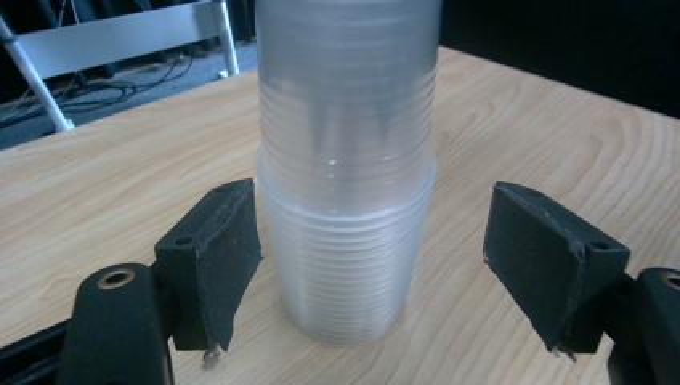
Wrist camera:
> Out of the surface at (x=356, y=307) and the surface at (x=355, y=125), which is closer in? Return JSON.
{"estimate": "surface at (x=355, y=125)"}
> Camera-to-surface at (x=327, y=95) range (cm)? Return JSON.
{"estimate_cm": 9.6}
> Is the distance from the camera to the surface at (x=363, y=344) smaller than the distance from the camera to the surface at (x=376, y=239)? Return JSON.
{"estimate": false}
> In three-dimensional space, how far apart are the surface at (x=327, y=95) and the surface at (x=538, y=352) (cm)? Return JSON.
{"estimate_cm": 16.6}
> Not the pixel distance, the real one: how far is the surface at (x=355, y=125) from the surface at (x=363, y=344) (cm)? Return JSON.
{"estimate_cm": 12.1}
> camera to the surface at (x=538, y=352) distance pls
(in cm) Return JSON.
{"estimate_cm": 17.3}
